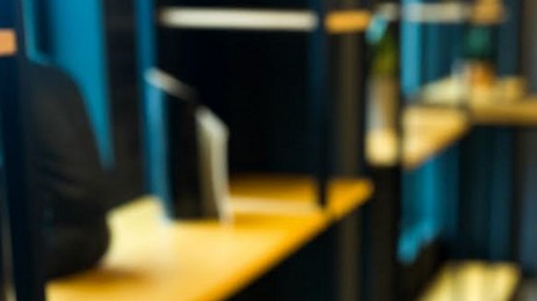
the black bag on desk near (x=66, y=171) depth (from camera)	2.80 metres
